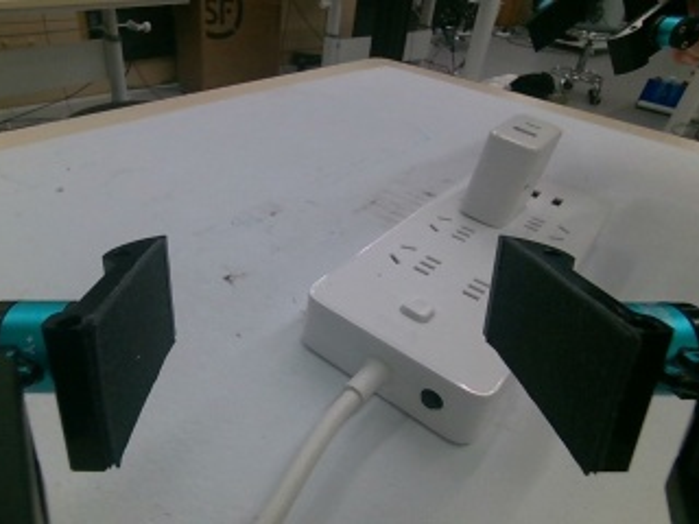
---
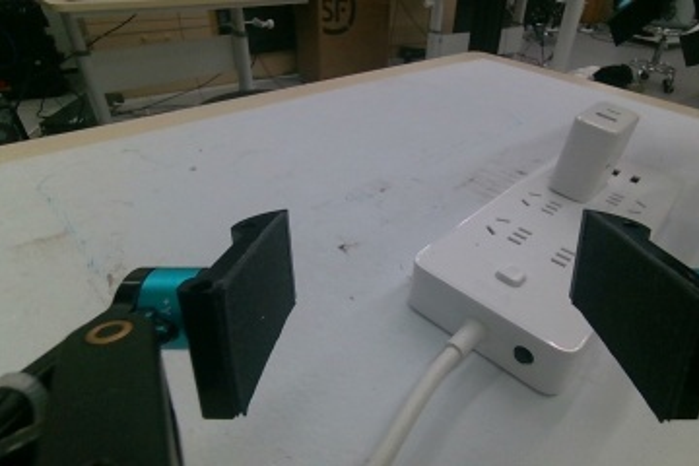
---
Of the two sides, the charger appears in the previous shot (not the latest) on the right.
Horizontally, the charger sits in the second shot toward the right.
